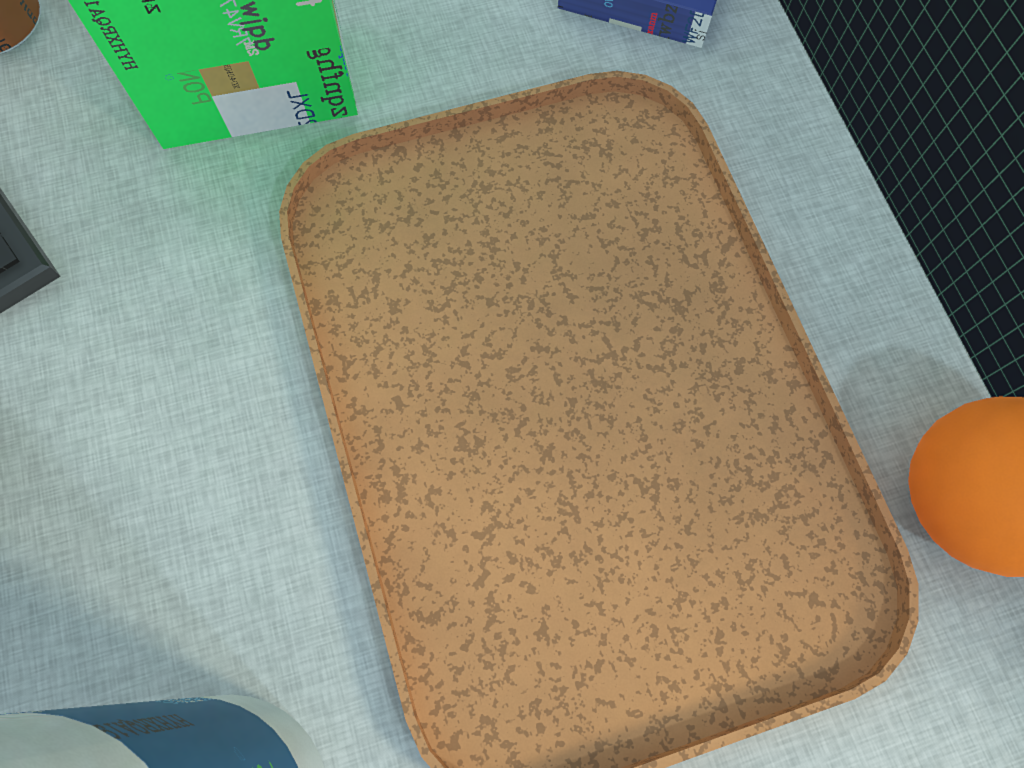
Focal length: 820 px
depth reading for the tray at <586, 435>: 37.4 centimetres.
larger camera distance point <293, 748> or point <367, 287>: Point <367, 287>.
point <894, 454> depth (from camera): 37.7 centimetres.
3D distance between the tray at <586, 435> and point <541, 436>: 2.0 centimetres.
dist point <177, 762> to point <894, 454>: 31.6 centimetres.
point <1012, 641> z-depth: 35.1 centimetres.
